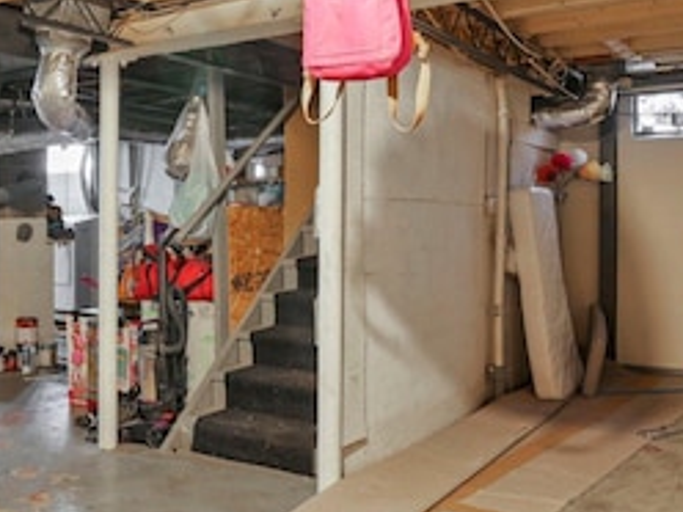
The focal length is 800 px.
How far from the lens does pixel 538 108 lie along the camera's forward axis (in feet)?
22.9

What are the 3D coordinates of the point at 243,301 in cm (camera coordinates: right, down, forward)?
(-70, 31, 556)

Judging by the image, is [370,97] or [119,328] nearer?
[370,97]

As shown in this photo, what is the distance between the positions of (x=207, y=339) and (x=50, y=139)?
2.12 metres

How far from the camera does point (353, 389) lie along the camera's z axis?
418 cm

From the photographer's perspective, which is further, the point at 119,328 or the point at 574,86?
the point at 574,86

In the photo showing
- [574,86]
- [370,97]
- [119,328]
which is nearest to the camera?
[370,97]

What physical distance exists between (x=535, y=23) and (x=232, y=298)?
276 centimetres

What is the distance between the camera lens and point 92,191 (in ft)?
28.2

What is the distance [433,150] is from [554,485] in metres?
2.02

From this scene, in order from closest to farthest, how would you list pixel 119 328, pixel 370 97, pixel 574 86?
pixel 370 97, pixel 119 328, pixel 574 86

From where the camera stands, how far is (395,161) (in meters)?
4.62

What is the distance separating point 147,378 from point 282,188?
197cm

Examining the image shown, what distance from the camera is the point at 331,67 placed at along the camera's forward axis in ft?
8.18

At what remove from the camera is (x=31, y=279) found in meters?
7.45

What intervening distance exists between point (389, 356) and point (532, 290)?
1.93 meters

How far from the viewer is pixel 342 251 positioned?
4030mm

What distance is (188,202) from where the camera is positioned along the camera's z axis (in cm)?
539

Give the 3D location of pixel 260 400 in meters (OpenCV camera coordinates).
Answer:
(-0.52, 0.89, 4.94)

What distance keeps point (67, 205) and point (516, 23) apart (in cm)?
886

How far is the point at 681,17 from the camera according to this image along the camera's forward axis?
5.56 metres

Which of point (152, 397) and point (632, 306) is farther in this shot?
point (632, 306)

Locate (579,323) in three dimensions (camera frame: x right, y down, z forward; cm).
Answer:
(203, 59, 770)
